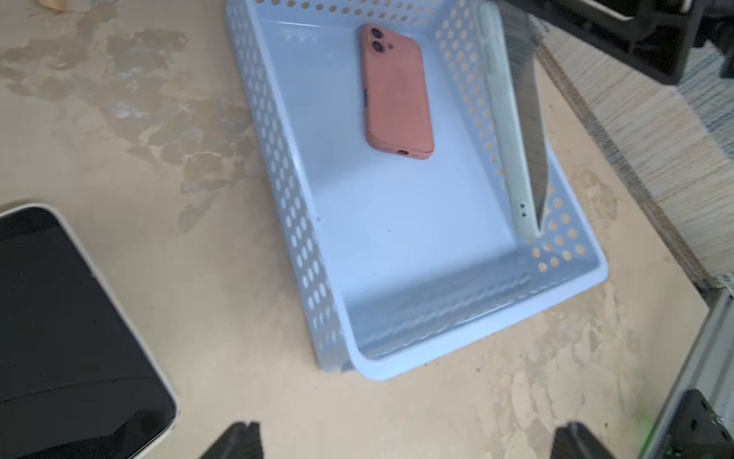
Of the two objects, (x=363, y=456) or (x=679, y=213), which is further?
(x=679, y=213)

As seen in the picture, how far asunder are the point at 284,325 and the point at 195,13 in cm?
26.8

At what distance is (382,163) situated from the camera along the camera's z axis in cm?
38.4

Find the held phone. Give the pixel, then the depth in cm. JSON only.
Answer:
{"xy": [518, 106], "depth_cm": 15.5}

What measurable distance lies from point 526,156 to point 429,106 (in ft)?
0.93

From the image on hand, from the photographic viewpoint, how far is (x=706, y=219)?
0.52 m

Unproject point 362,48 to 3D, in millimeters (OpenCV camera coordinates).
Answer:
(-3, -176, 422)

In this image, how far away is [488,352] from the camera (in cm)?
35.4

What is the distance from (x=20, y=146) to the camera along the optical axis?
28.4cm

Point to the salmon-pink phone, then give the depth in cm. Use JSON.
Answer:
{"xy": [398, 100], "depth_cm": 40.9}

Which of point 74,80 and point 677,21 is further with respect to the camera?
point 74,80

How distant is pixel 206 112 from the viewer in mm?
342

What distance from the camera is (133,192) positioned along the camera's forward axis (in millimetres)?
299

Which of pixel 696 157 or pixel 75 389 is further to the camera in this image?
pixel 696 157

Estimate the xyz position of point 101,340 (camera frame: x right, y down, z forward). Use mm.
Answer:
(-145, 57, 252)

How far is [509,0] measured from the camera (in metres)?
0.14

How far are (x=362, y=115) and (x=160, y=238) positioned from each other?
199mm

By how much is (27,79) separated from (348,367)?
0.916 ft

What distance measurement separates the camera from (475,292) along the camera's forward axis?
1.215ft
